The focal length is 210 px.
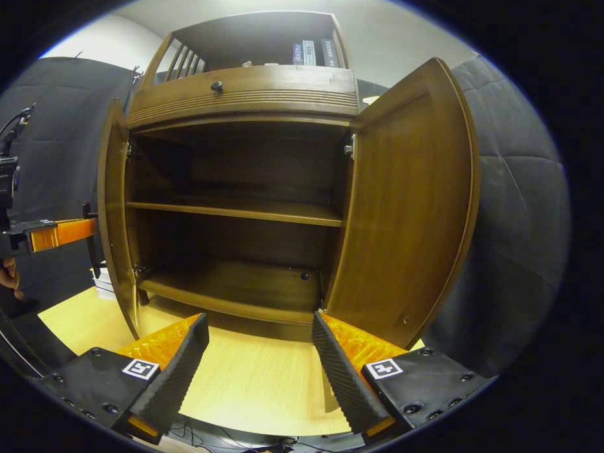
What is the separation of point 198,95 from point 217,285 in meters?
0.58

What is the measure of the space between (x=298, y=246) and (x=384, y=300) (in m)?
0.55

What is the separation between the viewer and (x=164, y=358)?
0.07m

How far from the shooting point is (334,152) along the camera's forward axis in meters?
0.61

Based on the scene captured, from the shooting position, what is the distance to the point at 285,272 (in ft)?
2.35

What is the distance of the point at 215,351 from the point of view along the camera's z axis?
420 millimetres

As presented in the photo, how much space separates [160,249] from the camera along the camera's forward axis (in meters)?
0.55

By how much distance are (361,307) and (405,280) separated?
0.12 m

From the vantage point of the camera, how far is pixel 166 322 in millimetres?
485

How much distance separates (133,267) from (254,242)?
1.424 feet

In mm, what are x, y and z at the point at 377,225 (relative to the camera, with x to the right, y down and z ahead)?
(99, -2, 258)

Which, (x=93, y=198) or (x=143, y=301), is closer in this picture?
(x=143, y=301)

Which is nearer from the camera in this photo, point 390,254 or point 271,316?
point 390,254

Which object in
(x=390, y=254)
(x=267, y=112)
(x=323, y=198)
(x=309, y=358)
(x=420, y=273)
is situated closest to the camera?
(x=420, y=273)

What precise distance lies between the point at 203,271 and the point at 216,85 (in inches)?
24.40

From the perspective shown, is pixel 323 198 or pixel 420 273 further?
pixel 323 198

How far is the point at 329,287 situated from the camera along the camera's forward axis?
43.8 centimetres

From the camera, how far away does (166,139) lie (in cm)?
46.2

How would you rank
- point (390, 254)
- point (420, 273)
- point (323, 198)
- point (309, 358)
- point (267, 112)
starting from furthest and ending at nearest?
1. point (323, 198)
2. point (309, 358)
3. point (267, 112)
4. point (390, 254)
5. point (420, 273)

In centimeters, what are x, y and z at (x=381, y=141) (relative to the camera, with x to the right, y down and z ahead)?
(11.1, -12.6, 24.1)

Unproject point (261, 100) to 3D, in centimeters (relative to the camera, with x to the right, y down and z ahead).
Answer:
(-6.5, -28.5, 33.7)

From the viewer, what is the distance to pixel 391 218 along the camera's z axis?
219 millimetres

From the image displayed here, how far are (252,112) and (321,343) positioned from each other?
42.7cm
